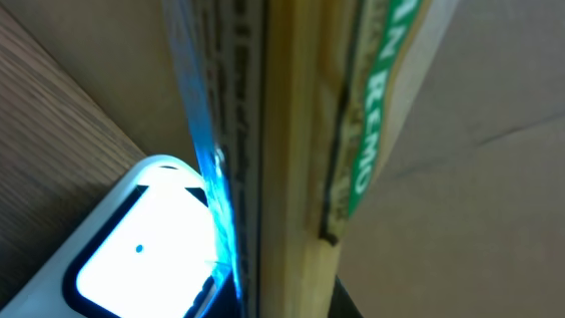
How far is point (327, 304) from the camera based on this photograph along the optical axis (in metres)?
0.064

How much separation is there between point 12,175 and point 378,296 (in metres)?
0.315

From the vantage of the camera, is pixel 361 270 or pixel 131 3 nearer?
pixel 131 3

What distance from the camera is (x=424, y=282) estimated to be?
29.1 cm

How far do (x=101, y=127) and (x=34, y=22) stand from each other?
0.312ft

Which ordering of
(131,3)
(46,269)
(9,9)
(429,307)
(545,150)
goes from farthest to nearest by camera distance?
(429,307), (9,9), (131,3), (545,150), (46,269)

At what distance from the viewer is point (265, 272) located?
5.9 centimetres

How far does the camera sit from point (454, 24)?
176 millimetres

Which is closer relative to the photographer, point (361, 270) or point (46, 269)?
point (46, 269)

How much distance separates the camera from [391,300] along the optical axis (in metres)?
0.317

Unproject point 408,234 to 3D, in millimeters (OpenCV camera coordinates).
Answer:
(103, 61, 266)

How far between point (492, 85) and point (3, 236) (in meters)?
0.302

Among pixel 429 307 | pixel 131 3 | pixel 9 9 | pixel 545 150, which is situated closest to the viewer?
pixel 545 150

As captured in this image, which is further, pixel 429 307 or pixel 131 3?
pixel 429 307

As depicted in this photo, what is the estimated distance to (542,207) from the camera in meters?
0.220

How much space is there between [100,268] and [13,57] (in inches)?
7.22

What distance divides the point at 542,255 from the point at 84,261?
30.2cm

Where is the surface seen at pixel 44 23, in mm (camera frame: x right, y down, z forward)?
(-187, -106, 251)

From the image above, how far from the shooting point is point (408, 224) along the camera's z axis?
0.855 feet

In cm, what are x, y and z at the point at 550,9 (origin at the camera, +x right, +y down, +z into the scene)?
(13.5, -7.5, 16.1)

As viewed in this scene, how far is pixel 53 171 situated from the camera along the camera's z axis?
22.7 cm

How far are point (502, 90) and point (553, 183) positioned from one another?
0.248ft

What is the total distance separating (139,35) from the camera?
0.234m
